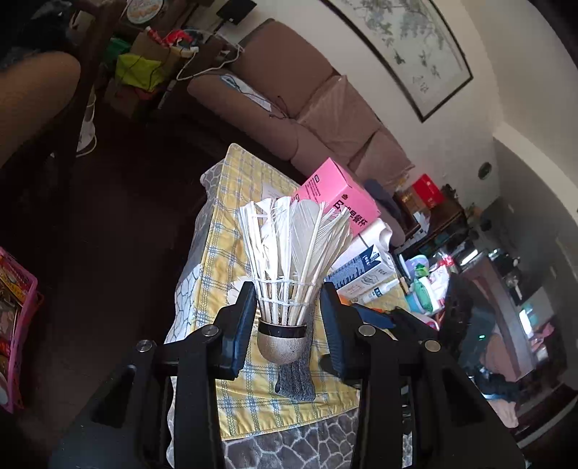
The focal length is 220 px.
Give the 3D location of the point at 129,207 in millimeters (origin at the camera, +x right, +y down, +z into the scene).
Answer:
(-544, -86, 623)

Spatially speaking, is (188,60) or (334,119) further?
(334,119)

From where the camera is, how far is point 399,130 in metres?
1.827

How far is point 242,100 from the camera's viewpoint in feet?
2.719

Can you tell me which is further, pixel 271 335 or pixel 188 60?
pixel 188 60

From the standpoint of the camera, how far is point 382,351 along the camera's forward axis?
0.065 metres

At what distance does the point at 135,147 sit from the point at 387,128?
2026 millimetres

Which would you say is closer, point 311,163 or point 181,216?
point 181,216

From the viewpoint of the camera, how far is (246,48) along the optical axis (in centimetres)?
106.3

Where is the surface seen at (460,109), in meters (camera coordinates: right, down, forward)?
(1.945, -1.391, 1.643)

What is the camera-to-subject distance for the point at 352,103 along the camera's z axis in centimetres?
137.0

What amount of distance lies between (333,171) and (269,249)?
29.7 cm

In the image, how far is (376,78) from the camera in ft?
4.732

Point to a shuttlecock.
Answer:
(289, 274)

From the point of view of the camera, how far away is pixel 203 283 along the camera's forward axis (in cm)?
23.0

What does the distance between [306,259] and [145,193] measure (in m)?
0.826

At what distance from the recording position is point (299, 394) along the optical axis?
200mm

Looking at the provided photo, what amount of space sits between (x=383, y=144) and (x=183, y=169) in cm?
153.5
